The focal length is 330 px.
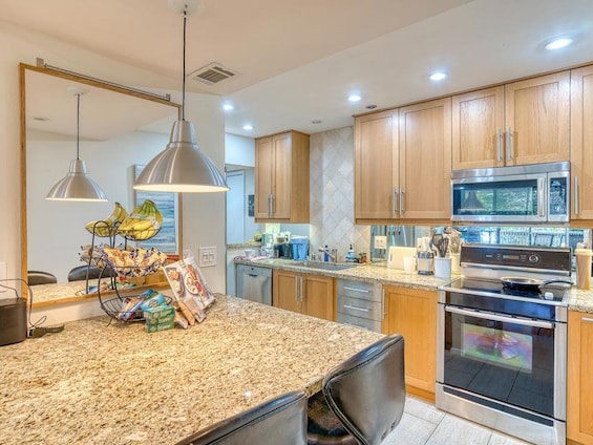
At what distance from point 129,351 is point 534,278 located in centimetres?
252

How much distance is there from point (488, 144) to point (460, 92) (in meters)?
0.47

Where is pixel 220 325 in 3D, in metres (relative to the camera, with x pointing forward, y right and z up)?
(1.50, -0.34, -0.46)

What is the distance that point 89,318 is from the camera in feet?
5.33

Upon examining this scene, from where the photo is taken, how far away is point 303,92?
8.71ft

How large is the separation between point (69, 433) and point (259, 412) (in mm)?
466

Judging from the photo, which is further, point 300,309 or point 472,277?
point 300,309

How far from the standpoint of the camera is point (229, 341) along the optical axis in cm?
131

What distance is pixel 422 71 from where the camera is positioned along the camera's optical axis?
225 cm

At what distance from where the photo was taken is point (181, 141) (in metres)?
1.27

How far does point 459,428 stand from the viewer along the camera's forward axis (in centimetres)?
218

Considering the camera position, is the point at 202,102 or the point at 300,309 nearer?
the point at 202,102

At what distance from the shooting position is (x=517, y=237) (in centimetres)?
263

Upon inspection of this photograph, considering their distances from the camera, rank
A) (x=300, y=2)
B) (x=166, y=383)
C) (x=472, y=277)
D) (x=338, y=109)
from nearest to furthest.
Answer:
(x=166, y=383) → (x=300, y=2) → (x=472, y=277) → (x=338, y=109)

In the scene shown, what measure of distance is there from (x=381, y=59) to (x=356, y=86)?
1.46ft

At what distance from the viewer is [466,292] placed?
224 cm

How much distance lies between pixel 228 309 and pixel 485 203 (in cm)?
202

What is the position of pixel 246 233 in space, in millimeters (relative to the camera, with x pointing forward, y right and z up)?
(4522, -678, -148)

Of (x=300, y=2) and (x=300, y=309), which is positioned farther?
(x=300, y=309)

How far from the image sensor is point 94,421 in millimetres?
803

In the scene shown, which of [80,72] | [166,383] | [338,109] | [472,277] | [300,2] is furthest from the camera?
[338,109]

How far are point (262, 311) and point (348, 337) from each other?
1.74ft

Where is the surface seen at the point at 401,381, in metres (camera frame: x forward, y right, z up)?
(1.13, 0.36, -0.54)
